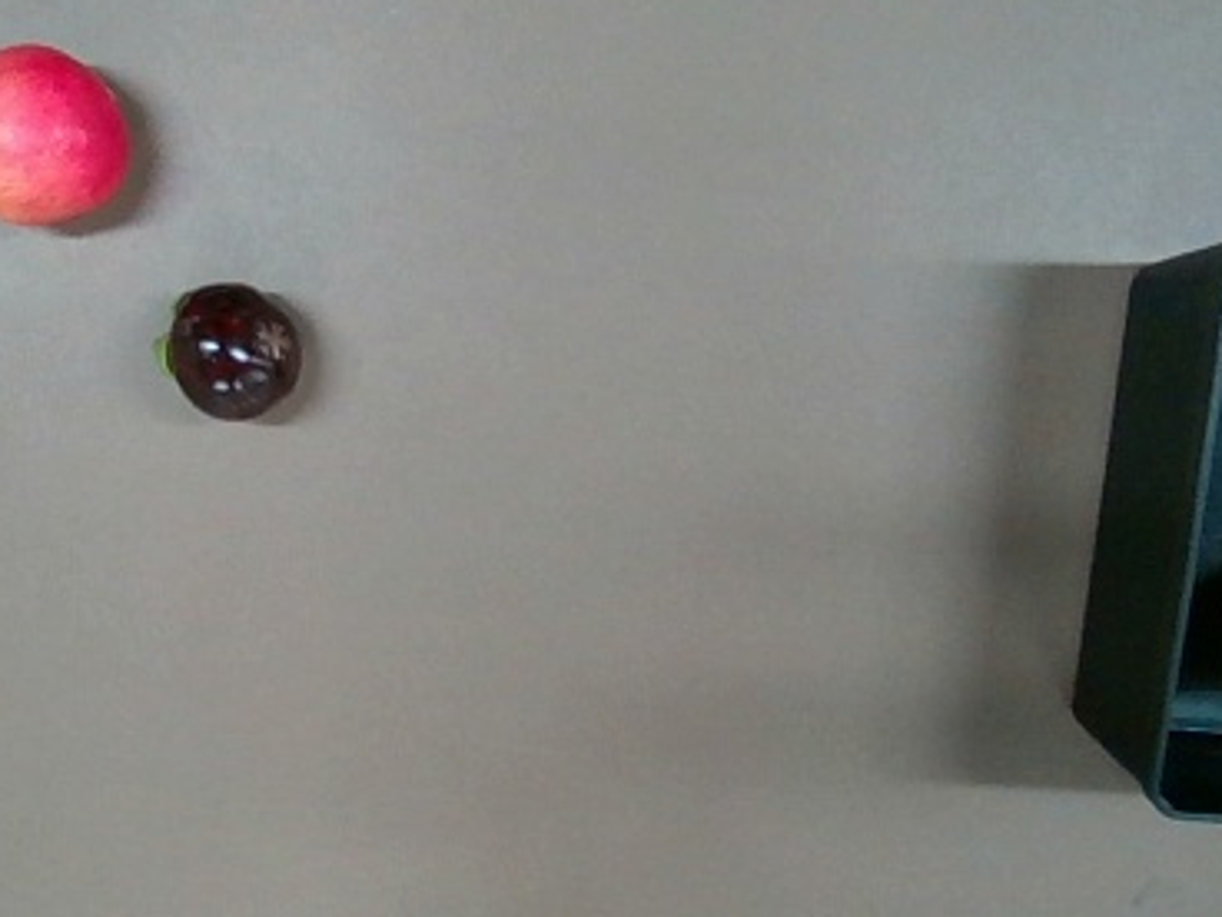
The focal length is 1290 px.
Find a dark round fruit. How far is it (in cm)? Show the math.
Position in the image: (234, 350)
Edges: (175, 323), (297, 384)
Size in the image = sqrt((297 - 175)^2 + (384 - 323)^2) = 136 px
Actual size: about 5.9 cm
Depth = focal length * actual size / size in the image = 1290 * 5.9 / 136 = 56.0 cm
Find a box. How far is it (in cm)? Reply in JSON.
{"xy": [1160, 513], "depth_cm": 53.9}
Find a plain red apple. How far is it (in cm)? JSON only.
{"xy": [34, 134], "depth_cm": 53.8}
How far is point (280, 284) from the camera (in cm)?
60.5
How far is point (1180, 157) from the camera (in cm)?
58.4
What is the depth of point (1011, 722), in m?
0.63
